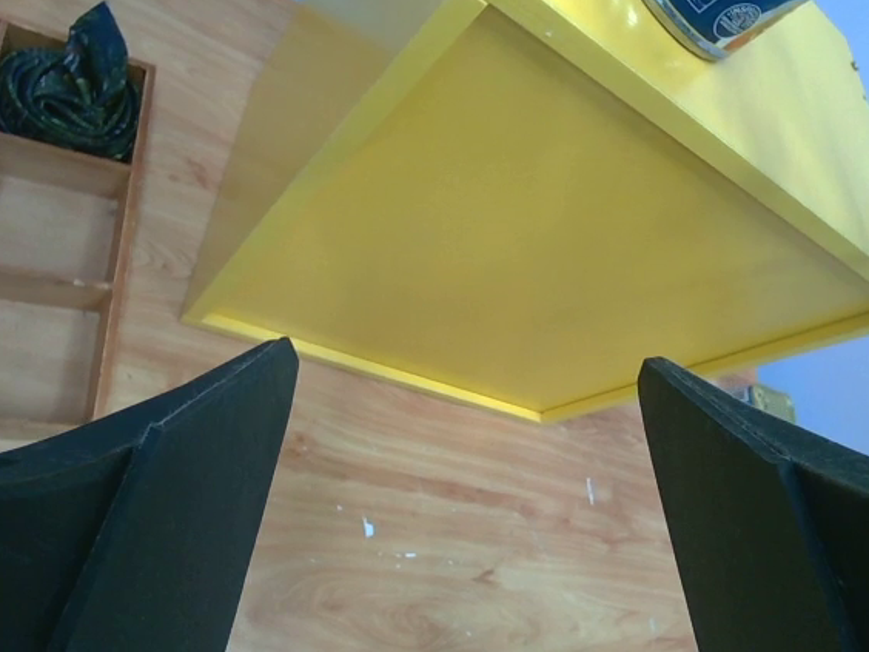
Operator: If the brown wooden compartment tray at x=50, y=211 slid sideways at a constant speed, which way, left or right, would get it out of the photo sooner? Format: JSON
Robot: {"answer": "left"}
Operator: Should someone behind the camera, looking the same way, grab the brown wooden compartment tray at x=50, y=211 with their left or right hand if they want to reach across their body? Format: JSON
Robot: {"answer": "right"}
